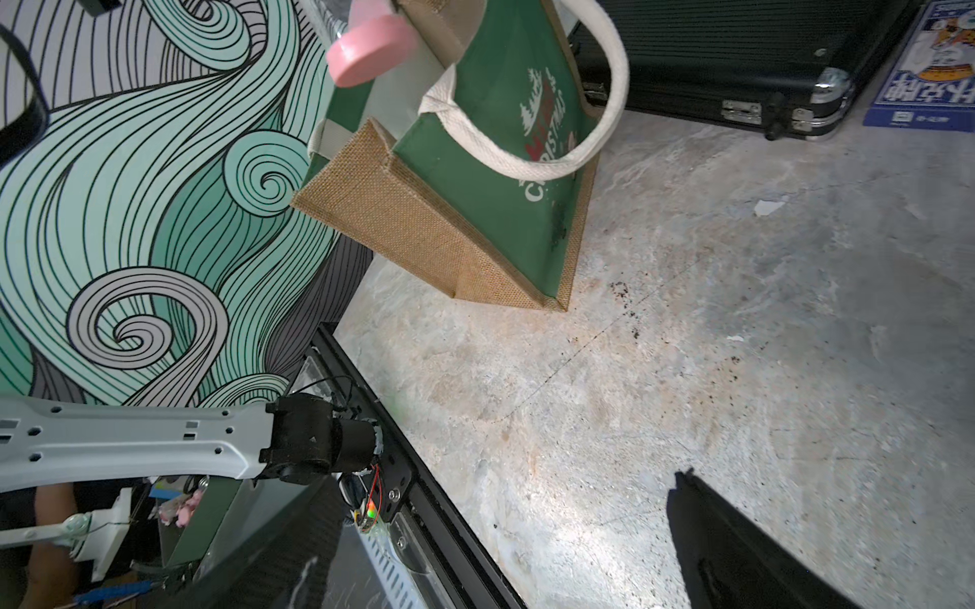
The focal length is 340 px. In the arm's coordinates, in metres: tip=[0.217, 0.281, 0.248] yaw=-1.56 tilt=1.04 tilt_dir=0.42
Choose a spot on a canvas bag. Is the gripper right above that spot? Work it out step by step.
Canvas bag: pixel (482, 231)
Going straight down, the gripper lands at: (667, 486)
Error right in the image ≈ -0.082 m
Error up in the image ≈ 0.179 m
Image right, in the arm's axes = (cos(yaw), sin(yaw)) = (cos(-1.56), sin(-1.56)) = (0.011, -1.000)
Image up, in the arm's axes = (-sin(yaw), cos(yaw)) = (1.000, 0.011)
Move = error right × image right + error up × image up = -0.082 × (0.011, -1.000) + 0.179 × (1.000, 0.011) = (0.178, 0.084) m
Target = tip + move = (0.217, 0.281) + (0.178, 0.084) = (0.395, 0.365) m
Distance to move = √(0.178² + 0.084²) = 0.197 m
Lined up (within 0.02 m)? 0.197 ≥ 0.02, so no
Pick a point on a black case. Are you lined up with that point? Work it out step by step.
Black case: pixel (770, 66)
Going straight down, the gripper lands at: (667, 486)
Error right in the image ≈ 0.145 m
Error up in the image ≈ 0.282 m
Image right, in the arm's axes = (cos(yaw), sin(yaw)) = (cos(-1.56), sin(-1.56)) = (0.011, -1.000)
Image up, in the arm's axes = (-sin(yaw), cos(yaw)) = (1.000, 0.011)
Move = error right × image right + error up × image up = 0.145 × (0.011, -1.000) + 0.282 × (1.000, 0.011) = (0.284, -0.142) m
Target = tip + move = (0.217, 0.281) + (0.284, -0.142) = (0.501, 0.139) m
Distance to move = √(0.284² + (-0.142)²) = 0.318 m
Lined up (within 0.02 m)? 0.318 ≥ 0.02, so no
